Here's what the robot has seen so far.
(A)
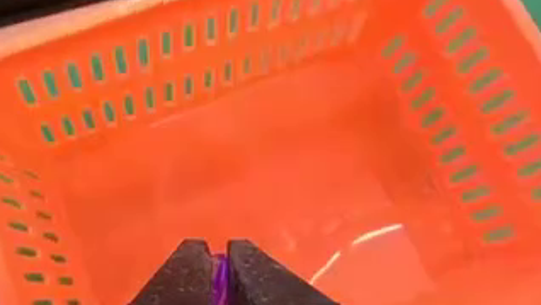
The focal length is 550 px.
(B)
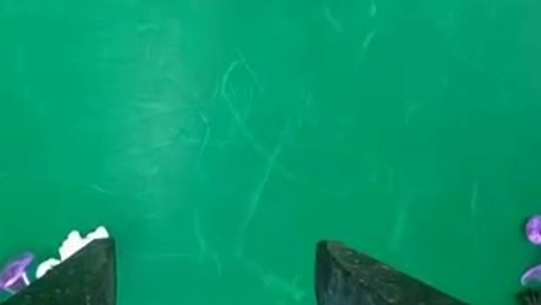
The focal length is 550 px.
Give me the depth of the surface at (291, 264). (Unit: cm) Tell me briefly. That's 27.1 cm.
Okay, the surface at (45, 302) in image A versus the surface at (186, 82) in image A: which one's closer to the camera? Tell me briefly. That would be the surface at (45, 302) in image A.
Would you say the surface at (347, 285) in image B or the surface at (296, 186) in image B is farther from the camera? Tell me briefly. The surface at (296, 186) in image B, by depth.
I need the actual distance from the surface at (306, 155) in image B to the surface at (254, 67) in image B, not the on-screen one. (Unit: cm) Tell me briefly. ~5.0 cm
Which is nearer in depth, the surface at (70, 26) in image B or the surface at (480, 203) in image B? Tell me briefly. The closer one is the surface at (70, 26) in image B.
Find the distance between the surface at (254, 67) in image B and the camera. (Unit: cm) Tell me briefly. 26.1 cm or so.
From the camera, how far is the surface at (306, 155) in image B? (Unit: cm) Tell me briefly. Depth: 27.4 cm.
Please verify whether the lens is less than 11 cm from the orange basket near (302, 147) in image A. no
